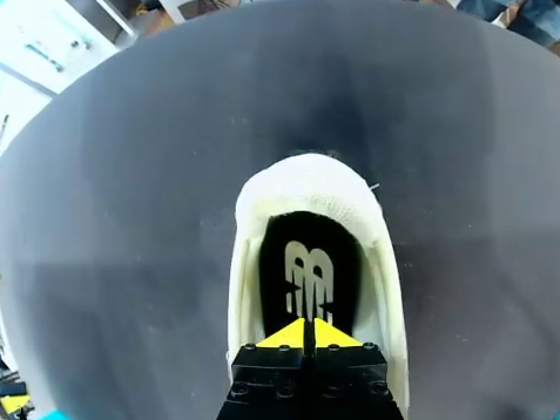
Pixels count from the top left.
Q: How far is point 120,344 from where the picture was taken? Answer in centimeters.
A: Approximately 20.5 cm.
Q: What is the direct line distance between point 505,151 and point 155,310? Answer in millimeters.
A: 369 mm or so.
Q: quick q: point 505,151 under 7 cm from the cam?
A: no
